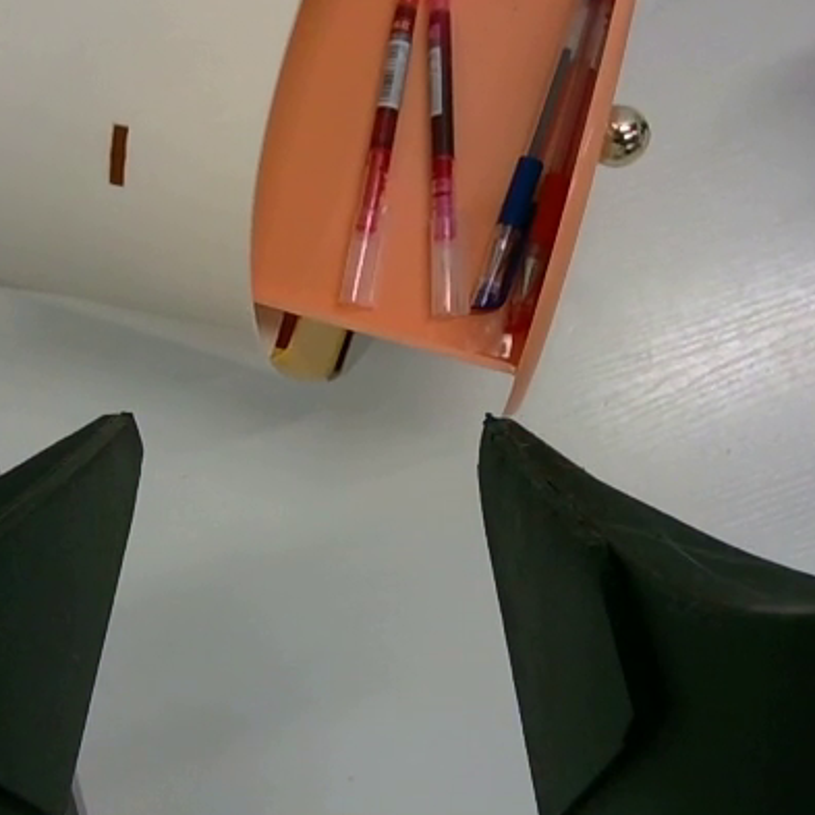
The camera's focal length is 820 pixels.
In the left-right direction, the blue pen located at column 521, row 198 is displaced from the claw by three inches to the right.
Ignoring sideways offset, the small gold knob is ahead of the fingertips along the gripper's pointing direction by six inches.
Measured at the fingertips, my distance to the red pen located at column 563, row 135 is nine inches.
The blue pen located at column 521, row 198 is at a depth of thirteen inches.
